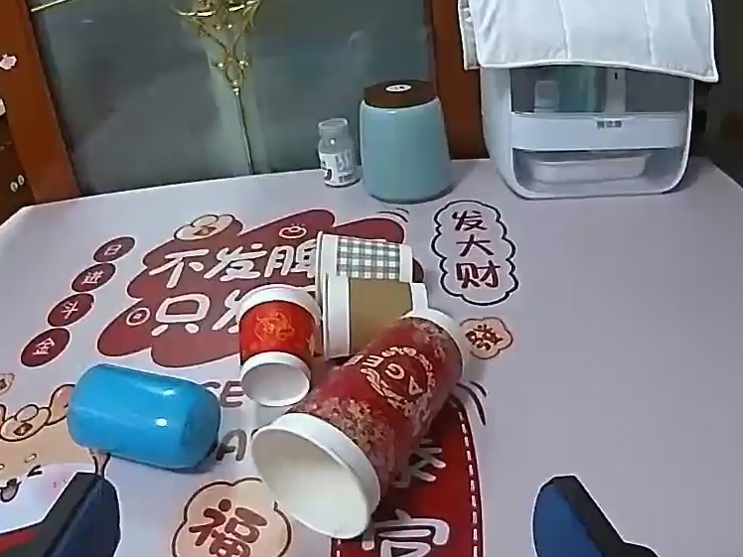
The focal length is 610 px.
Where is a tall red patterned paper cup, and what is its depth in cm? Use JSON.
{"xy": [400, 387], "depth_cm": 38.8}
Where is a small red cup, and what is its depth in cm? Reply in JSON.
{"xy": [279, 320], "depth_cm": 48.3}
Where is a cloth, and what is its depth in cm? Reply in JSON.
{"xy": [544, 6], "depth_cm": 56.8}
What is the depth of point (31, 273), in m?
0.757
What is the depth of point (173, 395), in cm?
43.1
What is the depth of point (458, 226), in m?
0.691
